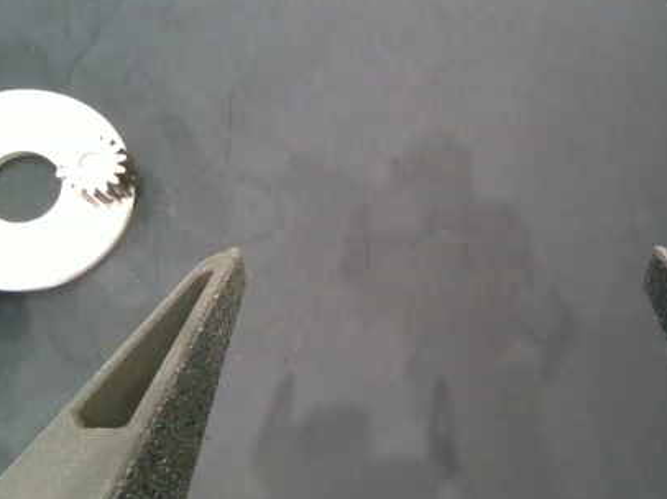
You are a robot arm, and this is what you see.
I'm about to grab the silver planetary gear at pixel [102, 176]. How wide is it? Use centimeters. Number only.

3.8

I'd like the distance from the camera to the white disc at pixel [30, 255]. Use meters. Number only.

0.343

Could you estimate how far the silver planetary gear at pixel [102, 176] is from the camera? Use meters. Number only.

0.329

